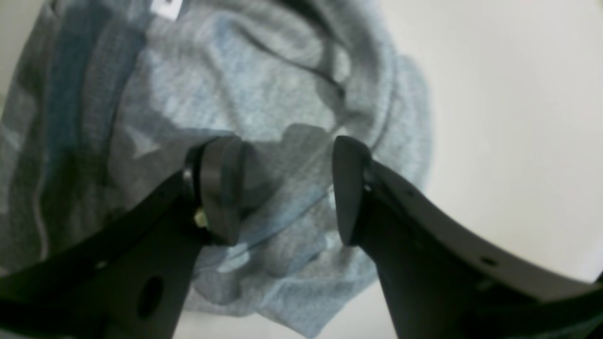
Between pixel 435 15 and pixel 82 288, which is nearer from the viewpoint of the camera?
pixel 82 288

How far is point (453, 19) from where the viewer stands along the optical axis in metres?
0.170

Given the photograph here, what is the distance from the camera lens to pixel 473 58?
0.185m

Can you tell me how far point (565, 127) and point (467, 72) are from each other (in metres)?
0.142

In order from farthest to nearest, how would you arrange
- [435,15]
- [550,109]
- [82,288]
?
[550,109], [435,15], [82,288]

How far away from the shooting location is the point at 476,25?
17.7 centimetres

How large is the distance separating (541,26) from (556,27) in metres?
0.016

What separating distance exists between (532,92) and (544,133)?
0.049m

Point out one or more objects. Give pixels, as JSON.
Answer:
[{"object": "small white tag", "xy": [167, 7]}]

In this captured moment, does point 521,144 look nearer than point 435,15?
No

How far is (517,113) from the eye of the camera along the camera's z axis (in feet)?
0.713

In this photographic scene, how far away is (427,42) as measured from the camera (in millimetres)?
169

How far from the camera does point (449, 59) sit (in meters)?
0.179

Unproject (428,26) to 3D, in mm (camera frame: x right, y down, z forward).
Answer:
(82, -93, 166)

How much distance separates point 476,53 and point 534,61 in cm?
6.2

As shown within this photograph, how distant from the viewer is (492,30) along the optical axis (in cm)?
18.2

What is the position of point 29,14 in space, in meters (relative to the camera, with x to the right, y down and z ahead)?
(-0.118, -0.067, 0.109)

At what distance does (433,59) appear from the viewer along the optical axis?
0.175 meters
